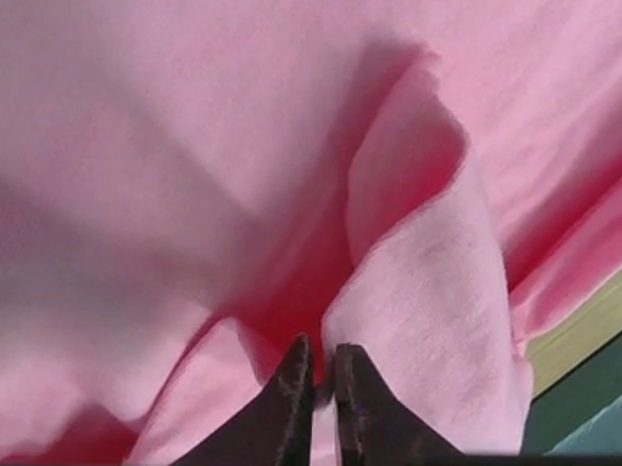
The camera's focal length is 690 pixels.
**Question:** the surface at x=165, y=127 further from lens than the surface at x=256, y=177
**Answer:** nope

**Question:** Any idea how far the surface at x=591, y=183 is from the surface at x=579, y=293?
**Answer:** 3.7 cm

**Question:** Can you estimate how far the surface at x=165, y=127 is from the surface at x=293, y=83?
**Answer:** Roughly 2.7 cm.

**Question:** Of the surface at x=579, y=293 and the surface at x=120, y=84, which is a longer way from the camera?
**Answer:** The surface at x=579, y=293 lies farther out.

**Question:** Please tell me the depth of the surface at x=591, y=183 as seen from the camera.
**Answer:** Estimated at 22.1 cm.

